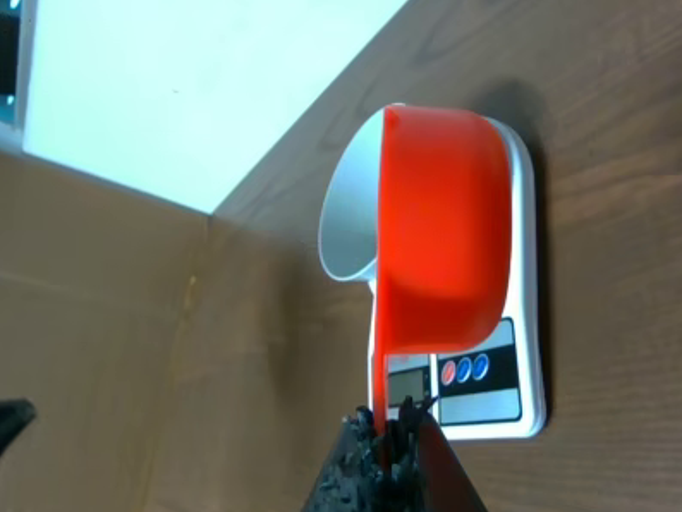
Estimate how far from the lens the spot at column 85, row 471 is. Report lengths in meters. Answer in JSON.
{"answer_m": 0.936}
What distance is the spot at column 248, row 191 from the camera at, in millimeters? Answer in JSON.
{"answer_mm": 967}
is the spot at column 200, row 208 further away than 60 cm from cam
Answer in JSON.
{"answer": true}
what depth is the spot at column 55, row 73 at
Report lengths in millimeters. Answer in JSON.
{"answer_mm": 819}
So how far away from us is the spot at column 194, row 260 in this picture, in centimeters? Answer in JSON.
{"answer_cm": 113.8}
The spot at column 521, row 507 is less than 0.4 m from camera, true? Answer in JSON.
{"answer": true}
